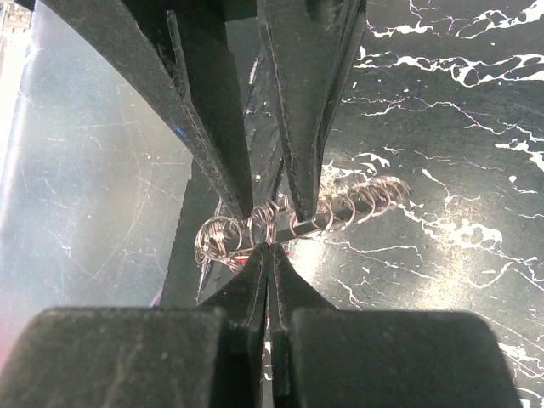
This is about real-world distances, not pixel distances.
(1) how far between the spot at (34, 310) and the spot at (142, 326)
Reply in plain English.
Solution: 657 mm
(2) Could you figure out which of the spot at (517, 258) and the spot at (142, 326) is farther away? Reply in plain English.
Solution: The spot at (517, 258) is deeper.
(3) Looking from the camera, how much further away is the spot at (34, 310) than the spot at (240, 63)? Reply in plain English.
Solution: Just about 129 mm.
(4) Depth to the spot at (503, 27), please. Reply in plain English.
Solution: Somewhere near 315 mm.
(5) For the spot at (13, 103) and the spot at (282, 286), which is farther from the camera? Reply in plain English.
Solution: The more distant is the spot at (13, 103).
(6) how far the spot at (240, 63) from the spot at (13, 103)
Reply in plain English.
Solution: ~442 mm
